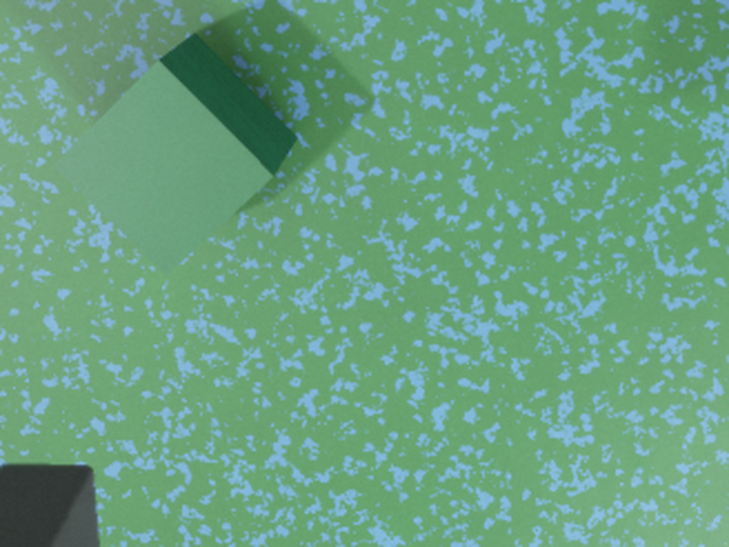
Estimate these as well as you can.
I'd like the distance from the camera to pixel (387, 330). (Unit: mm) A rough figure will do. Say it as you would aloud.
Answer: two hundred sixty-five millimetres
Can you tell how far pixel (94, 347) is from the camera? (Unit: mm) A rough figure will do. Say it as you would aloud.
Answer: two hundred seventy-three millimetres
The cube located at (178, 154) to pixel (530, 154), how far? (Unit: mm) A rough figure will do. Say it as you would aloud.
Answer: sixty-five millimetres
